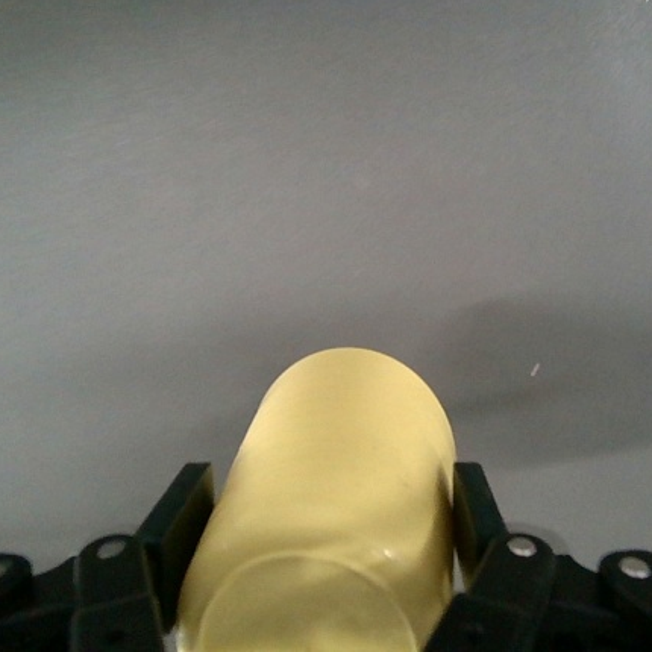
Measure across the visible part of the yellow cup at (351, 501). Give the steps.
Actual span ~ 5.5 cm
Endpoints: (221, 499), (450, 503)
Apparent span = sqrt((450 - 221)**2 + (503 - 499)**2) = 229 px
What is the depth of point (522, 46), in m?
0.241
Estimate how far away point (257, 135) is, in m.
0.265
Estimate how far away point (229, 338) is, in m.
0.289
